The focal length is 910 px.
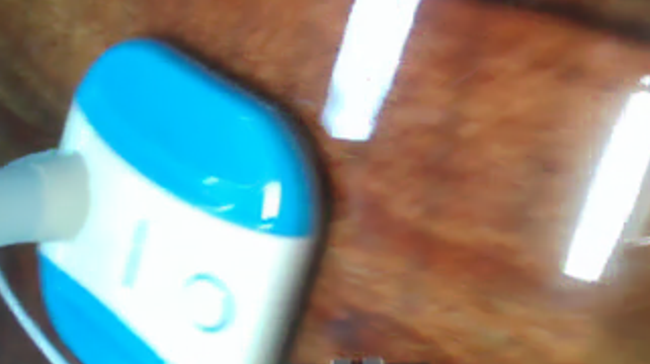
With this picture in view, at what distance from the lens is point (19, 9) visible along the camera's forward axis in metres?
0.528

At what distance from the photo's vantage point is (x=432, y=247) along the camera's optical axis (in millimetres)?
367

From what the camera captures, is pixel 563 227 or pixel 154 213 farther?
pixel 154 213

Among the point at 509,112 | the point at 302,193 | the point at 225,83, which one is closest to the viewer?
the point at 509,112

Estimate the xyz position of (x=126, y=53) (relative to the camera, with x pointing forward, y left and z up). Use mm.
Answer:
(441, 95, 62)

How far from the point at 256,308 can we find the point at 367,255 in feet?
0.177

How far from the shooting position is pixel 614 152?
0.315 m

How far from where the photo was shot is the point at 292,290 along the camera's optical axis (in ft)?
1.324

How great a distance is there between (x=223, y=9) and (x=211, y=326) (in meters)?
0.146

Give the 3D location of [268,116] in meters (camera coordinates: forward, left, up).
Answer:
(0.398, 0.025, 0.029)

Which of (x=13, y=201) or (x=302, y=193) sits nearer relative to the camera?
(x=302, y=193)

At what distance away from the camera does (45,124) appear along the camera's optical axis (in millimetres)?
522

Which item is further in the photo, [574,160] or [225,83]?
[225,83]

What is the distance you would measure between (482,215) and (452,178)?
0.019 metres

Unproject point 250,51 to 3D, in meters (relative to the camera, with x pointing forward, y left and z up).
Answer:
(0.419, 0.034, 0.060)

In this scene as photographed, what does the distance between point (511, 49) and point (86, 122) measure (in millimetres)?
219

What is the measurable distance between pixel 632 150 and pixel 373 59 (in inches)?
4.53

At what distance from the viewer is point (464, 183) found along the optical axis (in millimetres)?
355

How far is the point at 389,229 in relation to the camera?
1.245 feet

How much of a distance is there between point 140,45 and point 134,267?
0.106 m

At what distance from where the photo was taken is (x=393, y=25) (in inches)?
14.49

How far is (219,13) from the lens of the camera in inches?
16.88

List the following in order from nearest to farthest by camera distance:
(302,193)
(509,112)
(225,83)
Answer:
(509,112) → (302,193) → (225,83)
